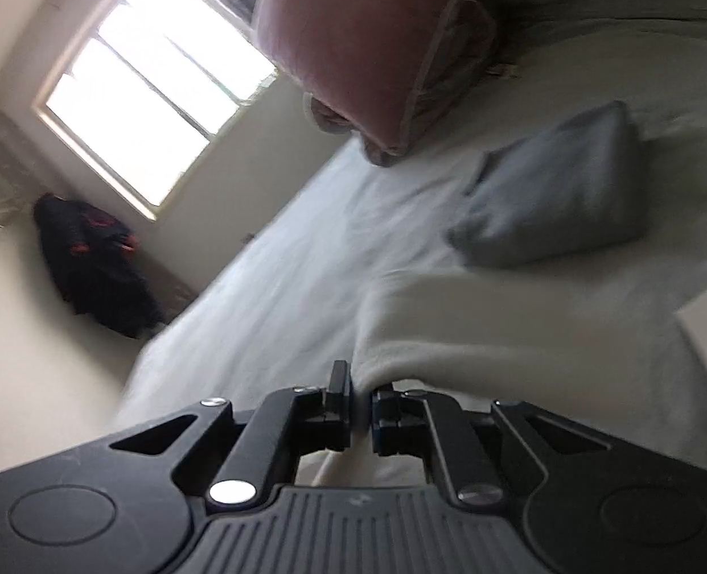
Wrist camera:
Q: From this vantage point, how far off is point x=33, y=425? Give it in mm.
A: Somewhere near 1578 millimetres.
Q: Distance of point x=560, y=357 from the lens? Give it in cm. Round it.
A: It's 25 centimetres away.
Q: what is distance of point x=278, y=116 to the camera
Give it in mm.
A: It's 2287 millimetres away.
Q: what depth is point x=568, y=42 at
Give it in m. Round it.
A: 0.53 metres.
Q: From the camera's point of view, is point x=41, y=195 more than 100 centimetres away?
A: yep
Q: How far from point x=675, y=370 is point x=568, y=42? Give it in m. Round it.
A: It comes to 0.58 metres.
